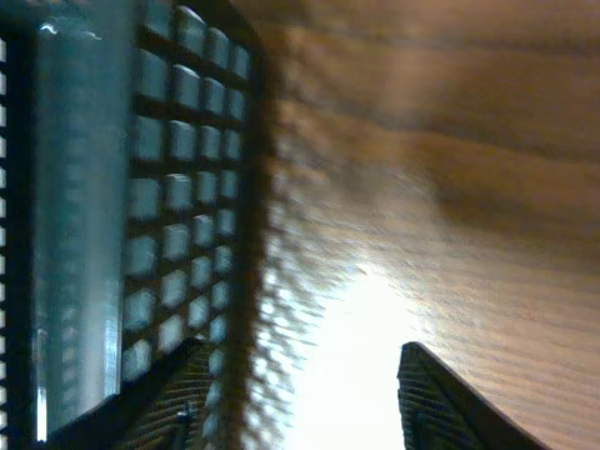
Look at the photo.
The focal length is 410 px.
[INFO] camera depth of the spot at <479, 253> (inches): 5.1
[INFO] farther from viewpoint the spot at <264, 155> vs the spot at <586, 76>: spot at <264, 155>
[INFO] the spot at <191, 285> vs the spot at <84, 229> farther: spot at <84, 229>
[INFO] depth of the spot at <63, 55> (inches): 6.3
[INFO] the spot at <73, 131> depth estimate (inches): 6.5
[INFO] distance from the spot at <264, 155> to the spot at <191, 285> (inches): 2.3
